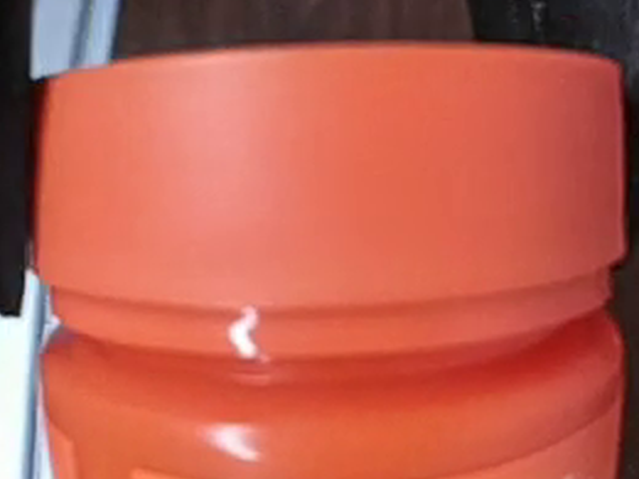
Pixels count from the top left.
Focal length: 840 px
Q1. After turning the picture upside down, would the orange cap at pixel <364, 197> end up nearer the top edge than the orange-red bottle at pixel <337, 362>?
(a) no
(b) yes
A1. a

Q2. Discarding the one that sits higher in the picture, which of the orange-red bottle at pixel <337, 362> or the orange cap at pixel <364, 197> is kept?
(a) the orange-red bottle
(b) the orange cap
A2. a

